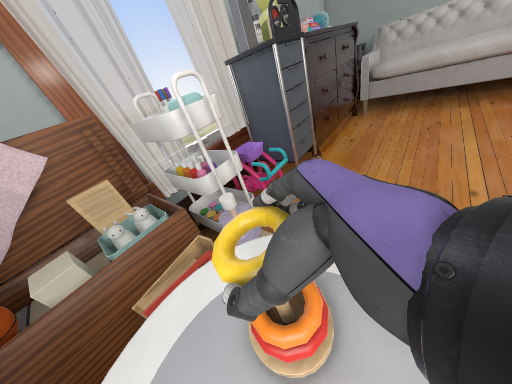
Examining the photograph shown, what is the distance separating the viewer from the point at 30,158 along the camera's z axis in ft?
2.207

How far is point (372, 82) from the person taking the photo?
6.217ft

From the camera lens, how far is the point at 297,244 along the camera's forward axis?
8.0cm

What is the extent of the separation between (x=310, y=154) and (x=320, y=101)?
452 millimetres

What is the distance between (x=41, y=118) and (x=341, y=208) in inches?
47.01

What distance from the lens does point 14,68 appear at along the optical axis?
684 millimetres

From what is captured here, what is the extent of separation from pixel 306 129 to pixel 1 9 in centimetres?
140.3

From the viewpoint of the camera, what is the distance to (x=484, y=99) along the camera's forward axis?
1568mm

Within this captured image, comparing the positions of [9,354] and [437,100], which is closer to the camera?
[9,354]

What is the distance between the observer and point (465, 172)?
38.55 inches

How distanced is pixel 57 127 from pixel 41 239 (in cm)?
45.2

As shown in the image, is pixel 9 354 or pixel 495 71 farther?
pixel 495 71

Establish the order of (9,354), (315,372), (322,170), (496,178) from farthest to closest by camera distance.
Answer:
(496,178) → (9,354) → (315,372) → (322,170)

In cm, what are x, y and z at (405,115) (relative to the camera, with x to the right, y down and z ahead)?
(147.1, -75.3, 176.9)

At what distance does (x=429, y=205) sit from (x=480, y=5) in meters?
2.907

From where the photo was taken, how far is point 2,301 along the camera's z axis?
0.655 m

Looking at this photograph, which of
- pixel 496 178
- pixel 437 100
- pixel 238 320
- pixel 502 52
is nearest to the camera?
pixel 238 320

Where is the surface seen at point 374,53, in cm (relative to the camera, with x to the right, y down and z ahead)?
(124.8, -145.9, 189.4)

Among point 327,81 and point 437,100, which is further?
point 437,100

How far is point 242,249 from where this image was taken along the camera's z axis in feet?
1.304

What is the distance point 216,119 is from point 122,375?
74.3 centimetres

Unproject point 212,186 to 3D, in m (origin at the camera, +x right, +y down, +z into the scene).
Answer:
(-0.193, -0.024, 0.797)

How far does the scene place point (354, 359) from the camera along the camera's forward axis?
21.2 centimetres
